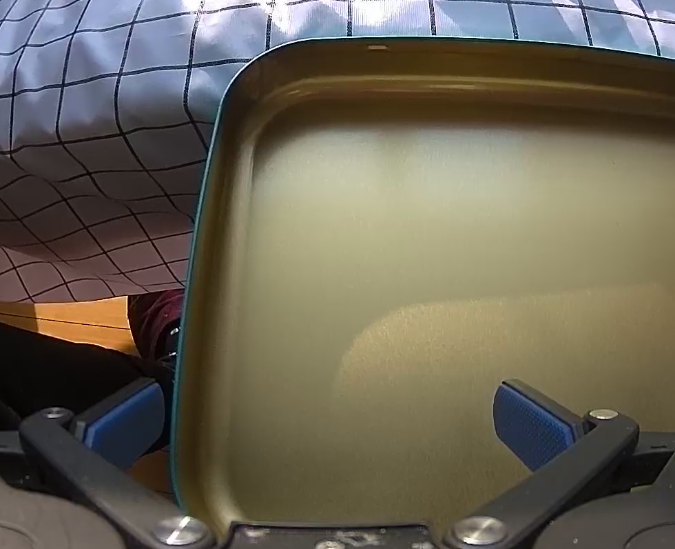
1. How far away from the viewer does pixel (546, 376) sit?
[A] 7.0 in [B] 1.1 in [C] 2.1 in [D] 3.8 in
[A]
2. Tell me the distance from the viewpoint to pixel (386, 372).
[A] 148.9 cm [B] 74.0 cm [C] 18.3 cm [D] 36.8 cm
[C]
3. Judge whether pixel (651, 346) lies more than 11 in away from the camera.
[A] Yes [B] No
[B]
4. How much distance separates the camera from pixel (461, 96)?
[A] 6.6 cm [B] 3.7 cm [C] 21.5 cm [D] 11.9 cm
[C]
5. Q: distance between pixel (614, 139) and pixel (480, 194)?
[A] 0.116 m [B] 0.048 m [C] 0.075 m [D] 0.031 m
[C]
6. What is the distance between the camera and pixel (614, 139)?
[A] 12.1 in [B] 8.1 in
[B]
